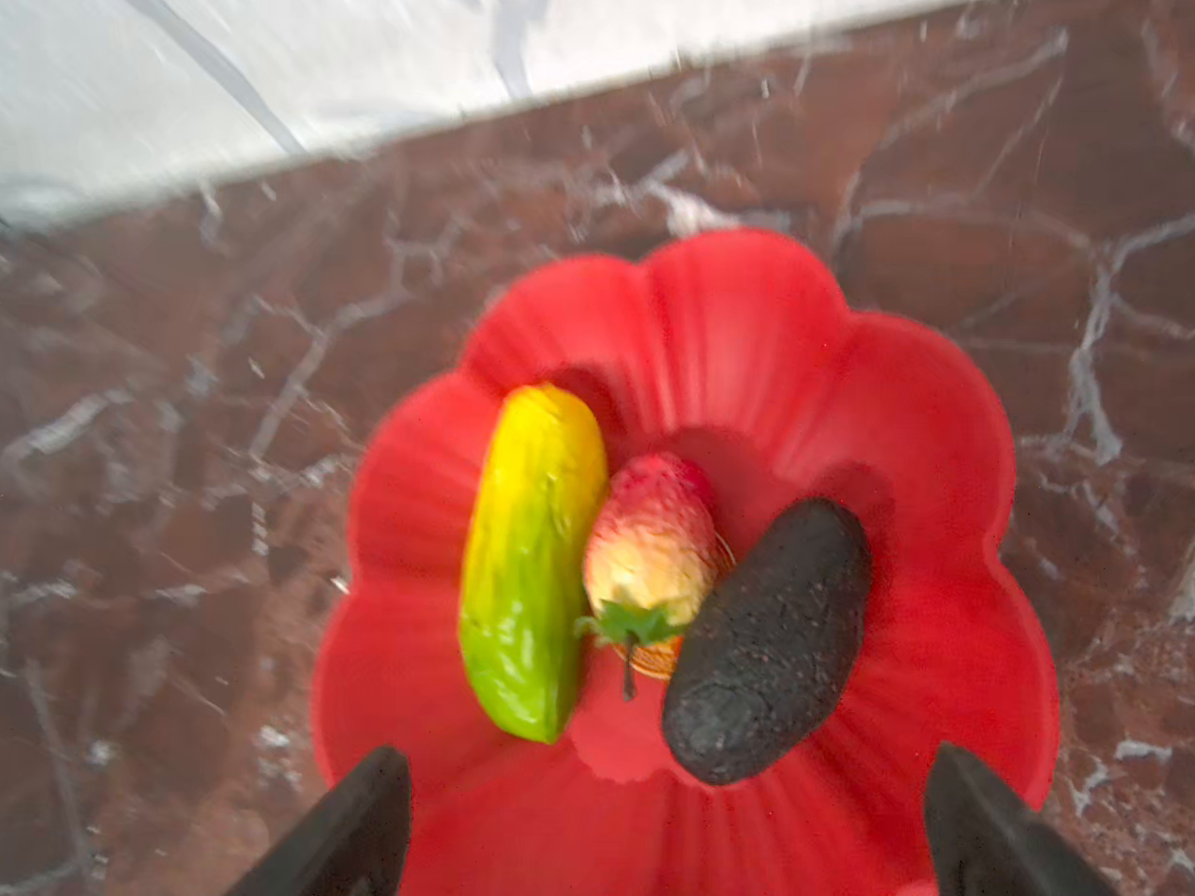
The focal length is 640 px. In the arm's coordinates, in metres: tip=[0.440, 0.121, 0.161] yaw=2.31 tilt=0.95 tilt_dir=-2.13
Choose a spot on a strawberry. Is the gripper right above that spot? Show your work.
Strawberry: at (656, 557)
Spot straight below the gripper: (780, 751)
Offset right in the picture ≈ -0.037 m
Offset up in the picture ≈ 0.055 m
Picture right, in the arm's axes = (cos(yaw), sin(yaw)) = (cos(2.31), sin(2.31)) = (-0.674, 0.739)
Picture up, in the arm's axes = (-sin(yaw), cos(yaw)) = (-0.739, -0.674)
Move = offset right * picture right + offset up * picture up = -0.037 * (-0.674, 0.739) + 0.055 * (-0.739, -0.674) = (-0.016, -0.064) m
New position = tip + move = (0.440, 0.121) + (-0.016, -0.064) = (0.424, 0.057) m
Length of the move = sqrt((-0.016)^2 + (-0.064)^2) = 0.066 m
Lined up (within 0.02 m)? 0.066 >= 0.02, so no
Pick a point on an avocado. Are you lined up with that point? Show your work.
Avocado: at (770, 652)
Spot straight below the gripper: (780, 751)
Offset right in the picture ≈ 0.000 m
Offset up in the picture ≈ 0.025 m
Picture right, in the arm's axes = (cos(yaw), sin(yaw)) = (cos(2.31), sin(2.31)) = (-0.674, 0.739)
Picture up, in the arm's axes = (-sin(yaw), cos(yaw)) = (-0.739, -0.674)
Move = offset right * picture right + offset up * picture up = 0.000 * (-0.674, 0.739) + 0.025 * (-0.739, -0.674) = (-0.018, -0.017) m
New position = tip + move = (0.440, 0.121) + (-0.018, -0.017) = (0.422, 0.104) m
Length of the move = sqrt((-0.018)^2 + (-0.017)^2) = 0.025 m
Lined up (within 0.02 m)? 0.025 >= 0.02, so no
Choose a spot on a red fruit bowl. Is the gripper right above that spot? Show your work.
Red fruit bowl: at (580, 861)
Spot straight below the gripper: (780, 751)
Offset right in the picture ≈ -0.076 m
Offset up in the picture ≈ -0.033 m
Picture right, in the arm's axes = (cos(yaw), sin(yaw)) = (cos(2.31), sin(2.31)) = (-0.674, 0.739)
Picture up, in the arm's axes = (-sin(yaw), cos(yaw)) = (-0.739, -0.674)
Move = offset right * picture right + offset up * picture up = -0.076 * (-0.674, 0.739) + (-0.033) * (-0.739, -0.674) = (0.076, -0.034) m
New position = tip + move = (0.440, 0.121) + (0.076, -0.034) = (0.516, 0.087) m
Length of the move = sqrt(0.076^2 + (-0.034)^2) = 0.083 m
Lined up (within 0.02 m)? 0.083 >= 0.02, so no
